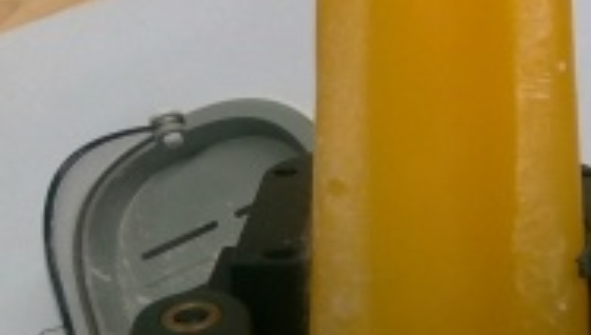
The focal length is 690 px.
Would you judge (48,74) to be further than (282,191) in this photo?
Yes

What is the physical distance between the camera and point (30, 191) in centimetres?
24.7

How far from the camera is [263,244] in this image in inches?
3.42

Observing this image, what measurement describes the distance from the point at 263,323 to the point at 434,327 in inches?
0.82

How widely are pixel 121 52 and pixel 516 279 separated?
0.706ft

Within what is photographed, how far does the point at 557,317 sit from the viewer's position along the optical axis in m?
0.07

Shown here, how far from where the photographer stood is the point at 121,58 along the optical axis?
0.26 meters

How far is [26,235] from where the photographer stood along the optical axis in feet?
0.79

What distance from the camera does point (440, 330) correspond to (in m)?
0.08

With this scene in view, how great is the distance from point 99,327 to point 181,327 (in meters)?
0.13

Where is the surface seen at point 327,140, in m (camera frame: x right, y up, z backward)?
(0.004, 0.003, -0.085)

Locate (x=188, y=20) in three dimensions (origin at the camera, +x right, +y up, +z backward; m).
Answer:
(-0.039, 0.054, -0.270)

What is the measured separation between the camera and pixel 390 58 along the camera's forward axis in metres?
0.09

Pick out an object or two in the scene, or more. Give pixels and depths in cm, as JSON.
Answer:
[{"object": "grey metal container", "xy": [143, 207], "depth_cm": 21.1}, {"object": "tall orange-yellow block", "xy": [444, 165], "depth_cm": 8.2}]

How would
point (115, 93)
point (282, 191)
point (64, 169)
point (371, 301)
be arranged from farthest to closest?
point (115, 93) → point (64, 169) → point (282, 191) → point (371, 301)

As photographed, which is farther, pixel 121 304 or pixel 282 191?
pixel 121 304

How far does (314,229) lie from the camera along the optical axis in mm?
83
